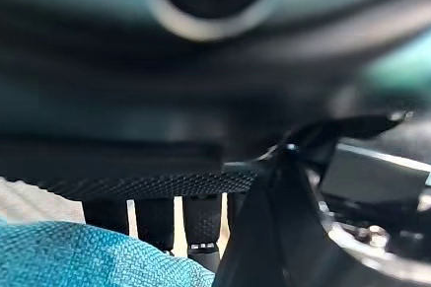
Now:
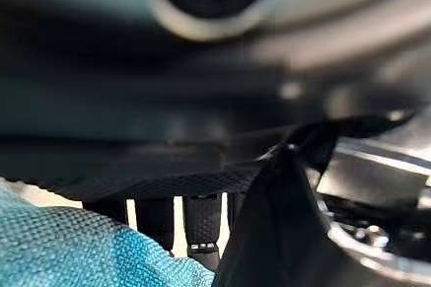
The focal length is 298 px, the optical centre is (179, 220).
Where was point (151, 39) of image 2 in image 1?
on the gripper
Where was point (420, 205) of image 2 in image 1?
on the gripper
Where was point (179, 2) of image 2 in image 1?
on the gripper
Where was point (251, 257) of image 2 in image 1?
on the gripper
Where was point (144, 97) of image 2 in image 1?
on the gripper
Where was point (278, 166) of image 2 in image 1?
on the gripper
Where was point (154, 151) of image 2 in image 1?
on the gripper
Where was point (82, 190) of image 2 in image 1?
on the gripper
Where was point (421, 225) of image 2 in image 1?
on the gripper
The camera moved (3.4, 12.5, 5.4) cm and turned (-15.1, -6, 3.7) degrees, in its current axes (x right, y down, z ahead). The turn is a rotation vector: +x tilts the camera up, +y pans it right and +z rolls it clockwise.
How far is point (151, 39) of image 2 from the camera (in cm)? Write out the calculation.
Match in image 1: it moves with the camera, so can't triangulate
Depth by eye ≈ 4.5 cm
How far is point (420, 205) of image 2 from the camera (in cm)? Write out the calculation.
Match in image 1: it moves with the camera, so can't triangulate
Depth by eye ≈ 6.0 cm
